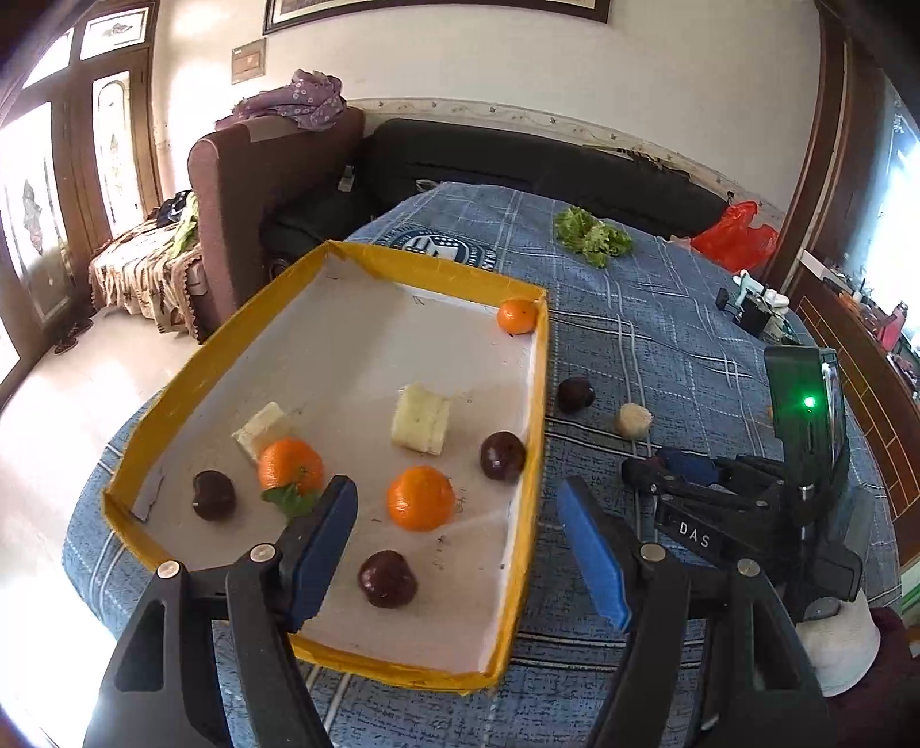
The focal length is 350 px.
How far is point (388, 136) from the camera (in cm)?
133.8
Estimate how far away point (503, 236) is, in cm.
49.7
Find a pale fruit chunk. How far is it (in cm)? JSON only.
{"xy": [420, 419], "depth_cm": 20.3}
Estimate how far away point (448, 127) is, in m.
1.302
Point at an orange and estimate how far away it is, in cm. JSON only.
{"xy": [420, 497], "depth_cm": 17.3}
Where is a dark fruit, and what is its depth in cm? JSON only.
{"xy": [388, 583], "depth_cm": 14.2}
